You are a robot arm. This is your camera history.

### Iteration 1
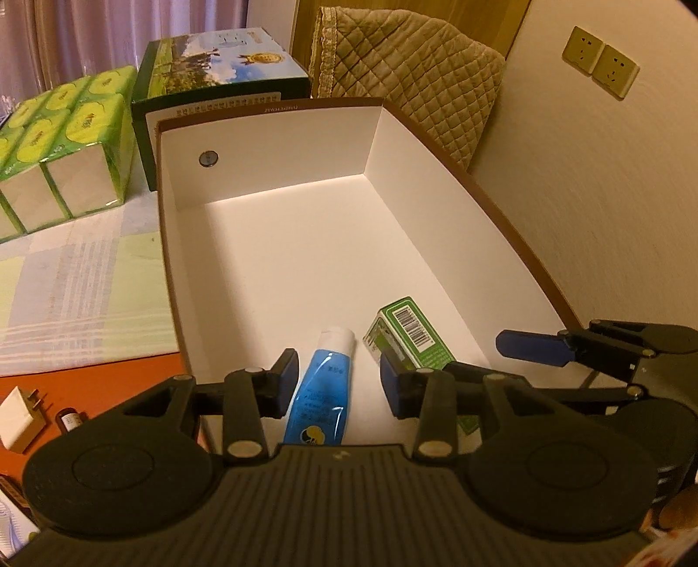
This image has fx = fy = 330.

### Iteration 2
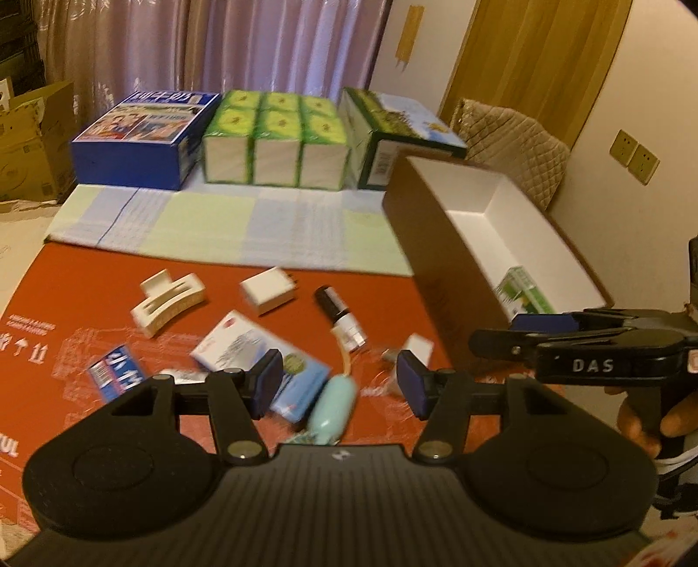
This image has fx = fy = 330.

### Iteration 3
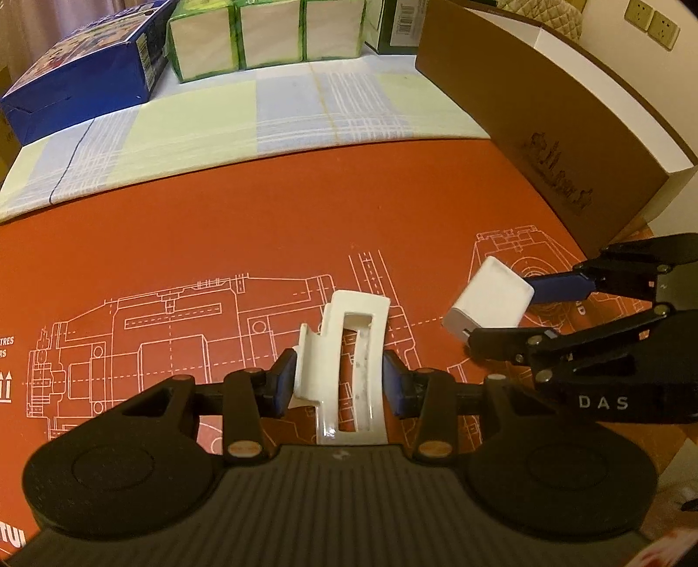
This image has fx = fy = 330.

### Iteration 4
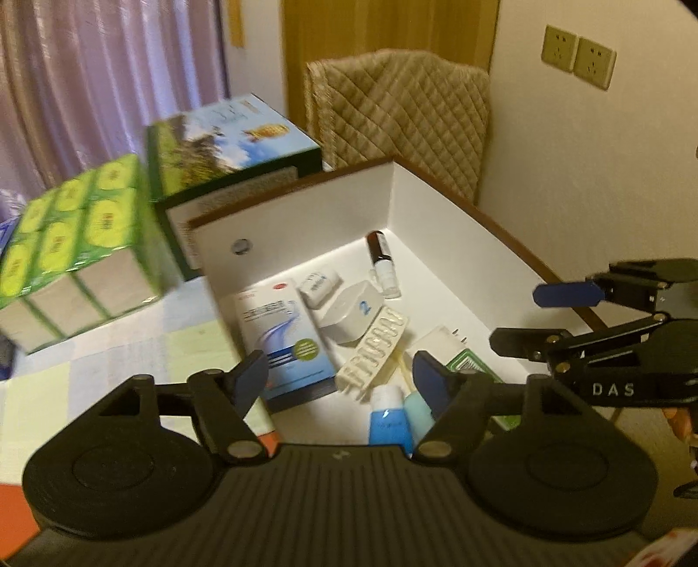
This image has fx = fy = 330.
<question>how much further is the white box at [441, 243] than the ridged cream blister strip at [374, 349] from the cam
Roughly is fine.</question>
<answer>80 mm</answer>
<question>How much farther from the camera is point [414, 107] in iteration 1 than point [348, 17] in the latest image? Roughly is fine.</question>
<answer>139 mm</answer>
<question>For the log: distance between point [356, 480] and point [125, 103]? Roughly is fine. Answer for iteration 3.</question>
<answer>438 mm</answer>
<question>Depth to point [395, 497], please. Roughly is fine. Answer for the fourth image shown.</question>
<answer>47 mm</answer>
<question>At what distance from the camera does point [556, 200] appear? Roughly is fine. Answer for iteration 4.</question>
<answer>608 mm</answer>
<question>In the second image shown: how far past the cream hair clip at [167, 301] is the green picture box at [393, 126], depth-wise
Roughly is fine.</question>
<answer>201 mm</answer>
